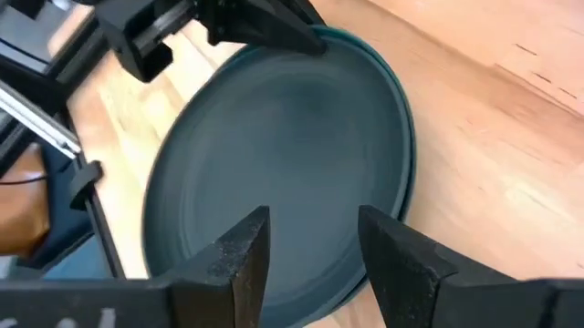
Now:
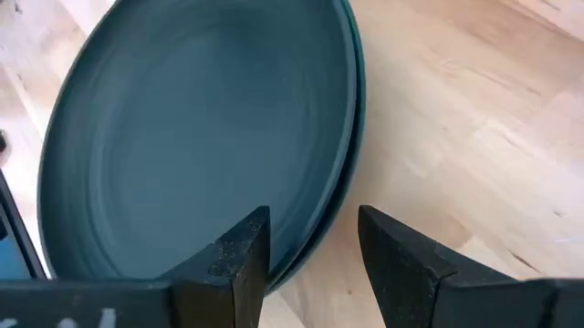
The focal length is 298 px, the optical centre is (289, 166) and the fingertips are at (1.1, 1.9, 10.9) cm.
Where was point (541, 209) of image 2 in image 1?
[565, 260]
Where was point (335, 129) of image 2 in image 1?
[392, 184]
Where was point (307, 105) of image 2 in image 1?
[368, 163]
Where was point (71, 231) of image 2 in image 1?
[167, 251]
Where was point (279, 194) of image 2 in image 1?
[338, 239]
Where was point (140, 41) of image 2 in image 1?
[229, 106]
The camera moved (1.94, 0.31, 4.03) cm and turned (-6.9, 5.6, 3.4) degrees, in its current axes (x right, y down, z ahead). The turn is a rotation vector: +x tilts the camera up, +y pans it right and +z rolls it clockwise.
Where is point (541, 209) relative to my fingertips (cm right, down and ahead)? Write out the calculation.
Match in image 1: (565, 260)
Lens distortion: small
With the camera's turn undone = (565, 260) rotated by (6.9, -5.6, -3.4) degrees = (513, 202)
Disparity in x = 513 − 541 = -28 px
Pixels from centre = 513 − 289 = 224 px
Depth = (focal length × move right − pixels from centre × move ahead) ÷ disparity = (298 × 1.94 − 224 × 4.03) ÷ (-28) = (578.12 − 902.72) ÷ (-28) = -324.6 ÷ (-28) = 11.6 cm
Right of the camera = (x − centre x) × depth ÷ focal length = (541 − 289) × 11.6 ÷ 298 = 9.8 cm
Down from the camera = (y − centre y) × depth ÷ focal length = (209 − 166) × 11.6 ÷ 298 = 1.7 cm
From the fingertips = (right, down, depth) − fingertips = (9.8, 1.7, 11.6) − (1.1, 1.9, 10.9) = (8.7, -0.2, 0.7) cm
Is that point where the fingertips would close? no
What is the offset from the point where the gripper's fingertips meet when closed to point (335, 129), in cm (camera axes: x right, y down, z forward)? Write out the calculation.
Match in image 1: (392, 184)
Lens distortion: small
With the camera's turn undone = (392, 184) rotated by (6.9, -5.6, -3.4) degrees = (360, 143)
Disparity in x = 360 − 335 = 25 px
Pixels from centre = 360 − 289 = 71 px
Depth = (focal length × move right − pixels from centre × move ahead) ÷ disparity = (298 × 1.94 − 71 × 4.03) ÷ 25 = (578.12 − 286.13) ÷ 25 = 291.99 ÷ 25 = 11.7 cm
Right of the camera = (x − centre x) × depth ÷ focal length = (335 − 289) × 11.7 ÷ 298 = 1.8 cm
Down from the camera = (y − centre y) × depth ÷ focal length = (129 − 166) × 11.7 ÷ 298 = -1.5 cm
From the fingertips = (right, down, depth) − fingertips = (1.8, -1.5, 11.7) − (1.1, 1.9, 10.9) = (0.7, -3.4, 0.8) cm
Is that point where the fingertips would close? no
